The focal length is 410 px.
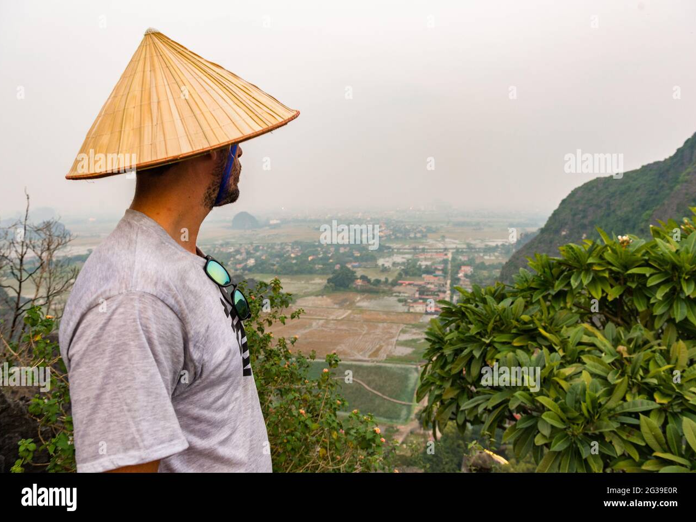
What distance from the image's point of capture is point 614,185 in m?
5.91

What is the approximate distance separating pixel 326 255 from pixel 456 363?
130 centimetres

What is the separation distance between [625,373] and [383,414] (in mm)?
1476

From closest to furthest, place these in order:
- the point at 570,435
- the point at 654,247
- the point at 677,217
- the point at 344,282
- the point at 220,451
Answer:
the point at 220,451 → the point at 570,435 → the point at 654,247 → the point at 344,282 → the point at 677,217

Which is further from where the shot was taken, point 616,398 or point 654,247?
point 654,247

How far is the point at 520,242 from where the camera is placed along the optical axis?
13.8ft

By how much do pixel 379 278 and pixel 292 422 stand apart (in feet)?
4.23

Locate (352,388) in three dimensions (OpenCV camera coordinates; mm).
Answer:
(30, 790, 2515)

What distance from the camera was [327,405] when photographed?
2004mm

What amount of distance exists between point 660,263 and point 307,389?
164cm

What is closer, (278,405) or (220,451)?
(220,451)

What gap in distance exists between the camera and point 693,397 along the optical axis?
1.30m

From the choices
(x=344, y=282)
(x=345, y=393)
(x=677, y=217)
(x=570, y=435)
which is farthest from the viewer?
(x=677, y=217)

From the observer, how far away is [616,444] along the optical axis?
50.4 inches

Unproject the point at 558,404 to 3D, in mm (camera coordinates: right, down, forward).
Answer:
(717, 489, 1381)

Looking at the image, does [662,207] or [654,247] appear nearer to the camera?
[654,247]

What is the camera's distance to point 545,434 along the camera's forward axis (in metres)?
1.35

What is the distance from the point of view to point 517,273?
205cm

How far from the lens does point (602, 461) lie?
4.37 ft

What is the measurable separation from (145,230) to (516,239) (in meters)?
2.84

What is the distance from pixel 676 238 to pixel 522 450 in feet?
3.76

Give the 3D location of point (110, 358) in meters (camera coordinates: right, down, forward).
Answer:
(-0.29, 0.12, 0.49)

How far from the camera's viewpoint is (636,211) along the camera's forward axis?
16.3ft
